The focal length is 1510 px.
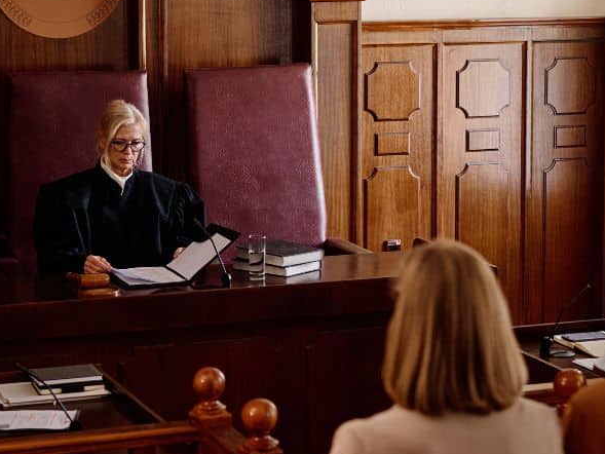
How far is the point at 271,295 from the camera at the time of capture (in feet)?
17.4

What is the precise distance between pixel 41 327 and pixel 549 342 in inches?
65.5

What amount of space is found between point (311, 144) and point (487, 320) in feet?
14.6

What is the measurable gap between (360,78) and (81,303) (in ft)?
7.46

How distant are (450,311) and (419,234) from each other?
5.46 meters

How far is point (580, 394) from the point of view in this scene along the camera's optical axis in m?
2.41

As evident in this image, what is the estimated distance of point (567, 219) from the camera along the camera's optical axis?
7924 mm

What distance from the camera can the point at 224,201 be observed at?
21.3 ft

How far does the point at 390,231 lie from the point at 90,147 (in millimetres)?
1868

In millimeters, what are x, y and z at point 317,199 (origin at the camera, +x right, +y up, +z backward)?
(68, 120, -6636)

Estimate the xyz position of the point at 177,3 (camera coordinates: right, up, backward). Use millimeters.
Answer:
(-547, 974, -6588)

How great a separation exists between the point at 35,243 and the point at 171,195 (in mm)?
546

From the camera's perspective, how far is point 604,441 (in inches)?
93.9

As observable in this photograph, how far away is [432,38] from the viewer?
24.5 ft

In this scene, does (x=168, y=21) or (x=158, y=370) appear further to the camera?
(x=168, y=21)

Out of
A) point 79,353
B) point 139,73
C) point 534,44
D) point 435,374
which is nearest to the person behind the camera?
point 435,374

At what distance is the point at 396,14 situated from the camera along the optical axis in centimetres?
745

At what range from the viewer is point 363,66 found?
7315 millimetres

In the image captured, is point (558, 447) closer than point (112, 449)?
Yes

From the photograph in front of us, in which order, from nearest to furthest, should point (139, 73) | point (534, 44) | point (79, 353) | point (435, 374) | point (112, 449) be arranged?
1. point (435, 374)
2. point (112, 449)
3. point (79, 353)
4. point (139, 73)
5. point (534, 44)

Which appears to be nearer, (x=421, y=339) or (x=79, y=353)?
(x=421, y=339)

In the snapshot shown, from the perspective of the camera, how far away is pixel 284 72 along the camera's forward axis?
21.5 ft

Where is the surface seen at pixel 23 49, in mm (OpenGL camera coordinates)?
(-1191, 755, -6416)
